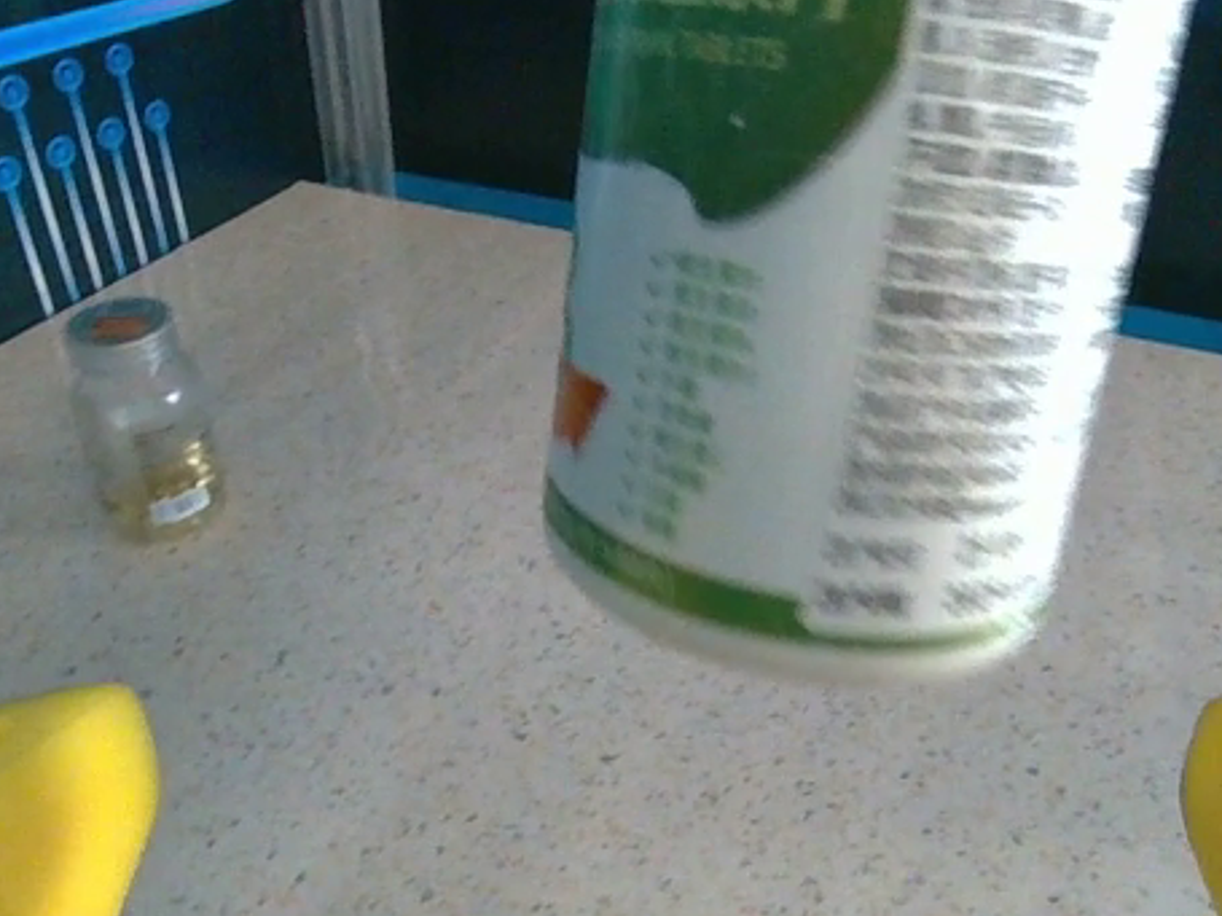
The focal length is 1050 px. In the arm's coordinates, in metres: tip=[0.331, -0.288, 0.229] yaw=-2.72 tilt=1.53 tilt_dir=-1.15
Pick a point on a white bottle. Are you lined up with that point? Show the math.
White bottle: at (866, 208)
Where the gripper would land if lowered vertically: (664, 753)
Offset right in the image ≈ 0.014 m
Offset up in the image ≈ 0.006 m
Image right, in the arm's axes = (cos(yaw), sin(yaw)) = (cos(-2.72), sin(-2.72)) = (-0.912, -0.409)
Image up, in the arm's axes = (-sin(yaw), cos(yaw)) = (0.409, -0.912)
Move = offset right * image right + offset up * image up = 0.014 * (-0.912, -0.409) + 0.006 * (0.409, -0.912) = (-0.010, -0.011) m
New position = tip + move = (0.331, -0.288) + (-0.010, -0.011) = (0.321, -0.299) m
Distance to move = sqrt((-0.010)^2 + (-0.011)^2) = 0.015 m
Lined up (within 0.02 m)? 0.015 < 0.02, so yes
